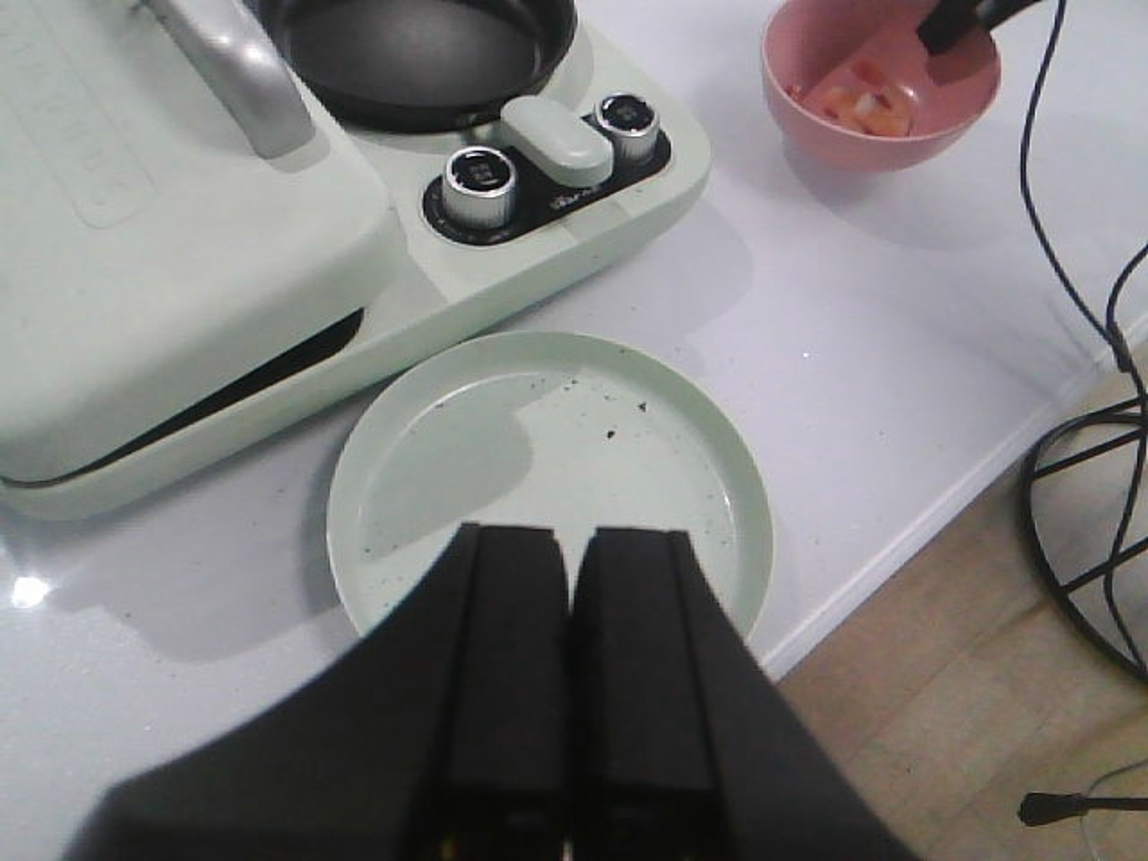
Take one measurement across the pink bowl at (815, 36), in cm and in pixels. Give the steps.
Actual size: about 12.8 cm
Opposite edges: (765, 86), (996, 86)
Size in pixels = 996 - 765 = 231 px
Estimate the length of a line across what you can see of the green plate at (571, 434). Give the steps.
Actual size: about 18.4 cm
Opposite edges: (334, 481), (761, 483)
Size in pixels = sqrt((761 - 334)^2 + (483 - 481)^2) = 427 px
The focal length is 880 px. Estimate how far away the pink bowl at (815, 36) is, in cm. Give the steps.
Depth = focal length * actual size / size in pixels = 880 * 12.8 / 231 = 48.8 cm
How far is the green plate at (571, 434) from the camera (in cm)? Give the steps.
Depth = focal length * actual size / size in pixels = 880 * 18.4 / 427 = 37.9 cm
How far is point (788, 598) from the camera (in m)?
0.379
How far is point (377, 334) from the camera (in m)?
0.359
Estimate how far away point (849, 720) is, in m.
1.142
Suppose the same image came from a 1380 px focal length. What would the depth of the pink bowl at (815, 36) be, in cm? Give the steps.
Depth = focal length * actual size / size in pixels = 1380 * 12.8 / 231 = 76.5 cm
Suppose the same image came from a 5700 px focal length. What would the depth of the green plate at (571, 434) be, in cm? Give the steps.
Depth = focal length * actual size / size in pixels = 5700 * 18.4 / 427 = 245.6 cm
